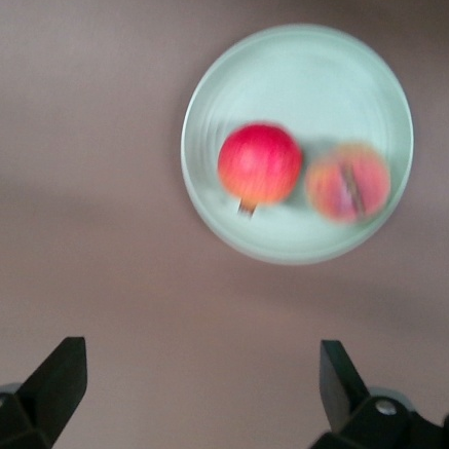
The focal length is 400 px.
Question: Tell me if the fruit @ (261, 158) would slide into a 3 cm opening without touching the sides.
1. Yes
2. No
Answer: 2. No

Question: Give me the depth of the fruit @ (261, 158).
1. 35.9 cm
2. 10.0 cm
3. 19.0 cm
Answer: 1. 35.9 cm

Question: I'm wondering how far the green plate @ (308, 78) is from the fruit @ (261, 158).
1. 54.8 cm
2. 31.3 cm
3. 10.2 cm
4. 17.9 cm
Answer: 3. 10.2 cm

